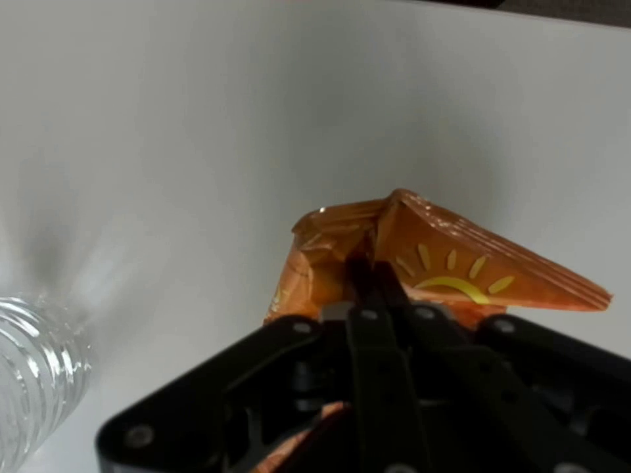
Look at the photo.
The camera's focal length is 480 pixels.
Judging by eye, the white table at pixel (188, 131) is 8.6 inches from the camera.
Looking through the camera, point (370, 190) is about 9.0 inches away.
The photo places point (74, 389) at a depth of 7.9 inches.
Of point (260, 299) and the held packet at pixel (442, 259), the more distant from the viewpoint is point (260, 299).
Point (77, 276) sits 8.6 inches from the camera.
